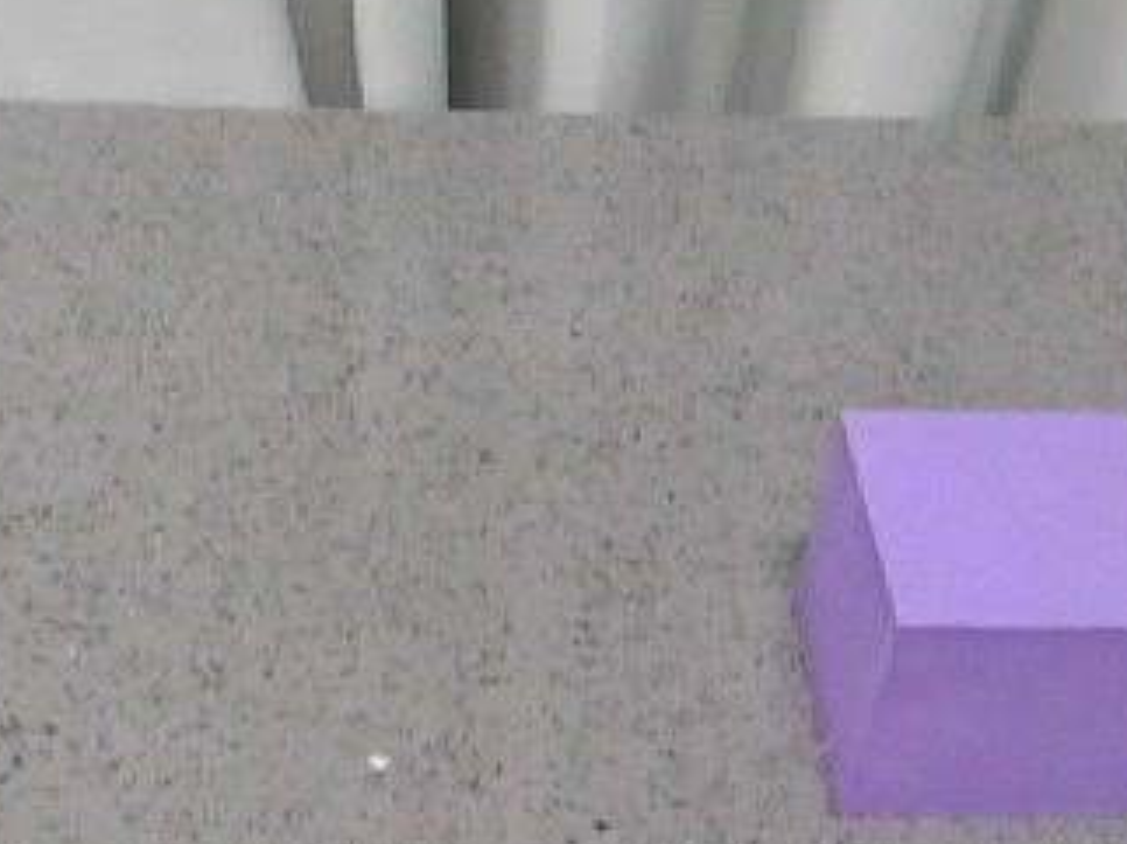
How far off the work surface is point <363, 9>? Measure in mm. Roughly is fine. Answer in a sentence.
Point <363, 9> is 26 millimeters above the work surface.
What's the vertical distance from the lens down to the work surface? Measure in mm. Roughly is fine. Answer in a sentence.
The camera is 288 millimeters above the work surface.
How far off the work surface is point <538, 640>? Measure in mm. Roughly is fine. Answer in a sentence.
Relative to the work surface, the height of point <538, 640> is 0 millimeters.
